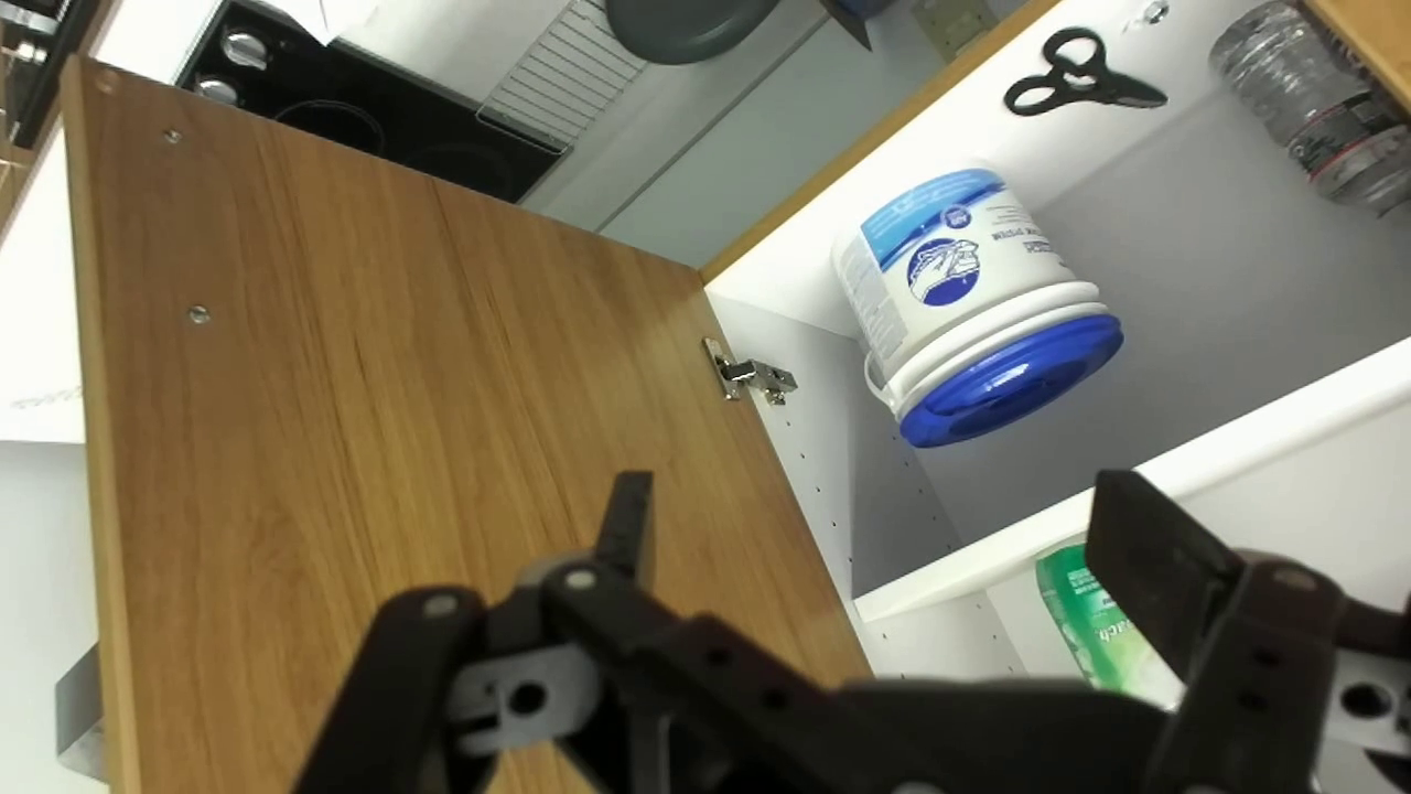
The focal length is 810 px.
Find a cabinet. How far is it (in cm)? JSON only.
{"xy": [1191, 288], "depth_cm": 75.4}
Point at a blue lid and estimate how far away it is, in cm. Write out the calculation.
Pixel: (1014, 386)
Edges: (904, 436), (1120, 328)
Apparent size = √((1120 - 904)² + (436 - 328)²) = 241 px
True size ≈ 18.2 cm
Distance = focal length × true size / apparent size = 810 × 18.2 / 241 = 61.2 cm
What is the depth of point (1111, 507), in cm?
15.0
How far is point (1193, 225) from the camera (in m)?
0.75
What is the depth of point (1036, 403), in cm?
68.4
